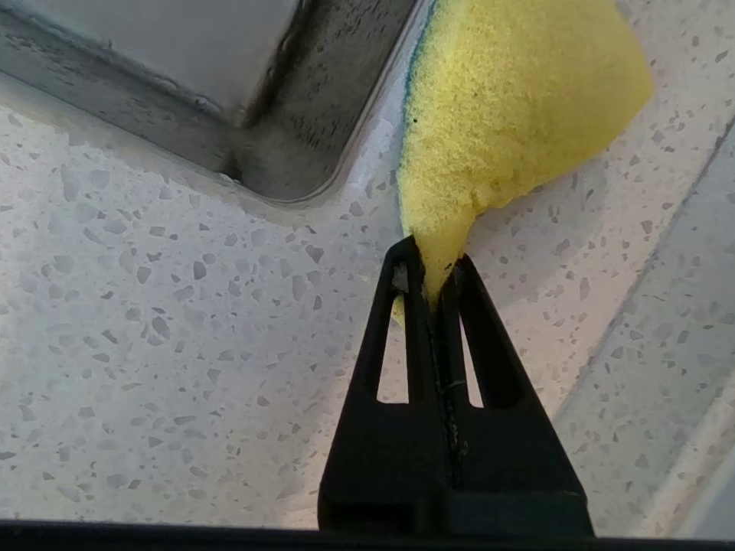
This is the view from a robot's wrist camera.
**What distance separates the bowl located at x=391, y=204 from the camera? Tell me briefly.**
I can't answer that: there isn't a bowl in the photo.

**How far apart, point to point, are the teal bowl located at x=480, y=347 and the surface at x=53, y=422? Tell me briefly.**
I don't see a teal bowl.

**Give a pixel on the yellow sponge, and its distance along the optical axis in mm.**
x=508, y=115, 113 millimetres

